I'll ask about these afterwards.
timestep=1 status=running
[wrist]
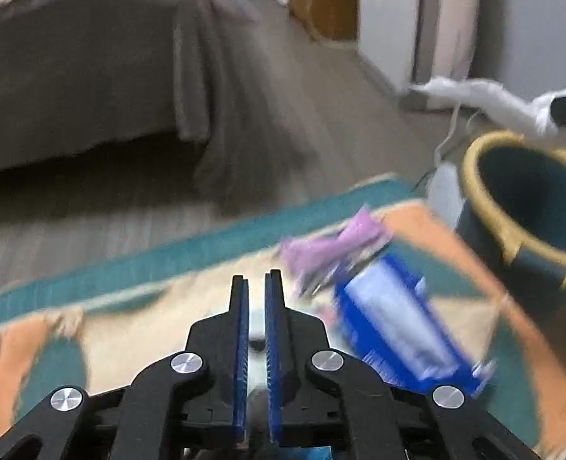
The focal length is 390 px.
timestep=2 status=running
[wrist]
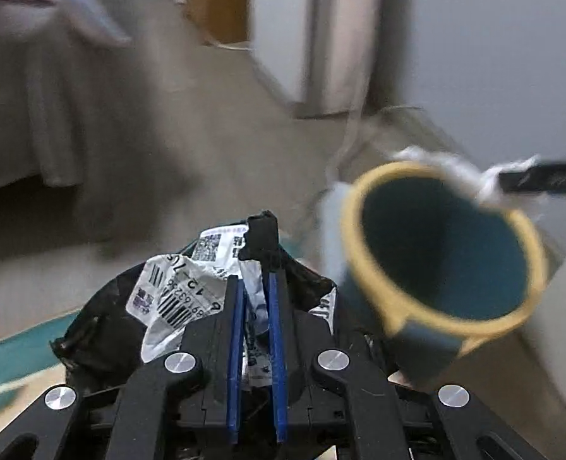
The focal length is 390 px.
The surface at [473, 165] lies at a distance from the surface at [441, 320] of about 64.5 centimeters.
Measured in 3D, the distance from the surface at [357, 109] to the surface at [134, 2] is 177.6 centimeters.
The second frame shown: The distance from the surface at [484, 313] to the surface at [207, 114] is 87.5 centimeters.
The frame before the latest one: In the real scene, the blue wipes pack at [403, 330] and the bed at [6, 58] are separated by 82.2 centimeters, point to point.
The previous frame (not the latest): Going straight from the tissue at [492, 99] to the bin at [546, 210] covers 44.0 centimeters.
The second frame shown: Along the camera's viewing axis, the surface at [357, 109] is 105.6 centimeters out.
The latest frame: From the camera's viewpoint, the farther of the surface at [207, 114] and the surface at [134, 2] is the surface at [134, 2].
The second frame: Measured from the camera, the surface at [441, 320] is 33.6 centimeters away.
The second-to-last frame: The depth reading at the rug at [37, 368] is 30.0 centimeters.
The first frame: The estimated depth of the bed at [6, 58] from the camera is 57.8 centimeters.
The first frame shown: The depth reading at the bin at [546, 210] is 53.4 centimeters.
